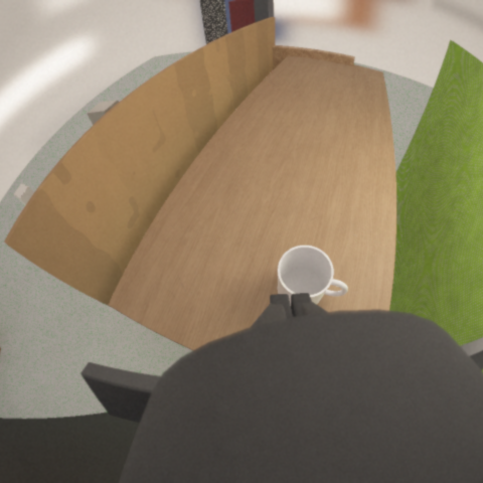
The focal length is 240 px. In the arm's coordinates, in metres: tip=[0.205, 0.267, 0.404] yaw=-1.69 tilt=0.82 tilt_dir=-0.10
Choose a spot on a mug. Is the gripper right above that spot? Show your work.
Mug: pixel (307, 274)
Where the gripper would land if it went straight down: (278, 348)
Offset right in the picture ≈ 0.065 m
Offset up in the picture ≈ 0.145 m
Picture right, in the arm's axes = (cos(yaw), sin(yaw)) = (cos(-1.69), sin(-1.69)) = (-0.119, -0.993)
Picture up, in the arm's axes = (-sin(yaw), cos(yaw)) = (0.993, -0.119)
Move = offset right × picture right + offset up × picture up = 0.065 × (-0.119, -0.993) + 0.145 × (0.993, -0.119) = (0.136, -0.082) m
New position = tip + move = (0.205, 0.267) + (0.136, -0.082) = (0.341, 0.185) m
Length of the move = √(0.136² + (-0.082)²) = 0.159 m
Lined up (within 0.02 m)? 0.159 ≥ 0.02, so no
